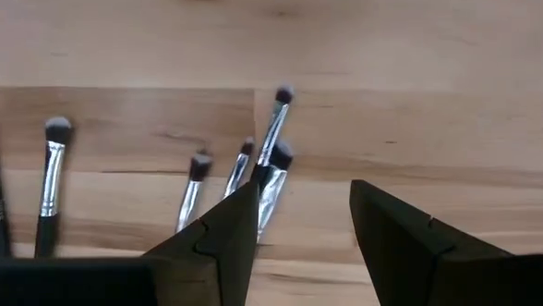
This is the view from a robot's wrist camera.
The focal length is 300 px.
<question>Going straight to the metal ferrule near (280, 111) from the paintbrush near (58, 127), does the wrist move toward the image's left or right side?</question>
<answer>Right</answer>
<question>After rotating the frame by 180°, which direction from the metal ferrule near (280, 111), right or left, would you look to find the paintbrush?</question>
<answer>Right</answer>
